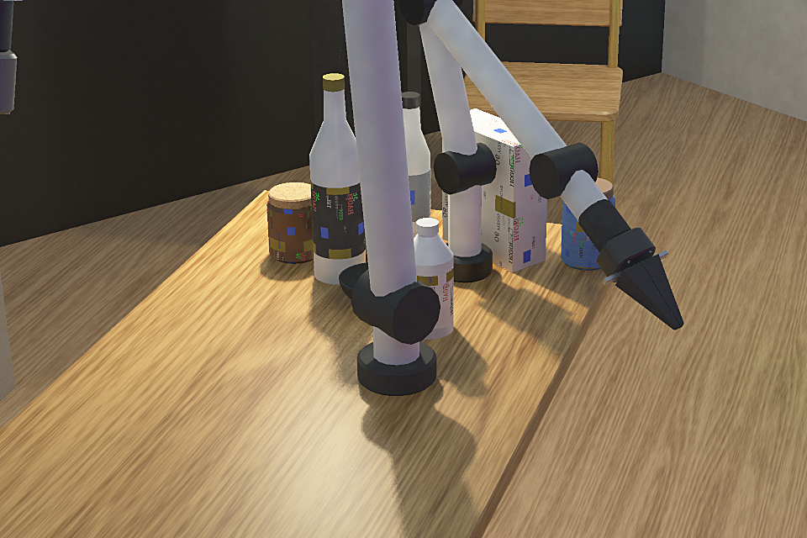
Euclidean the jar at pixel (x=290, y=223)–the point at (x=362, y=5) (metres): 0.61
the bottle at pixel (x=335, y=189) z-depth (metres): 2.28
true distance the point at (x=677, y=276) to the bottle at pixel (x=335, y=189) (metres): 2.30
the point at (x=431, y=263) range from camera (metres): 2.13
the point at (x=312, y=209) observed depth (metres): 2.32
